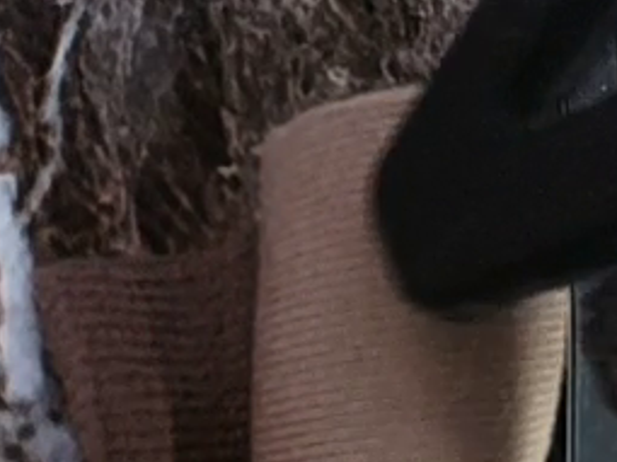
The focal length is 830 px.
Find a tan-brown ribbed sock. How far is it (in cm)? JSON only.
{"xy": [398, 422], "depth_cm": 7.7}
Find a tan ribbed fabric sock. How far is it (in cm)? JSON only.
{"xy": [146, 332], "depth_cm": 9.0}
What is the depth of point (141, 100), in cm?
9.5
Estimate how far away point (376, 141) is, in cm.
8.4
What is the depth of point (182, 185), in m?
0.097
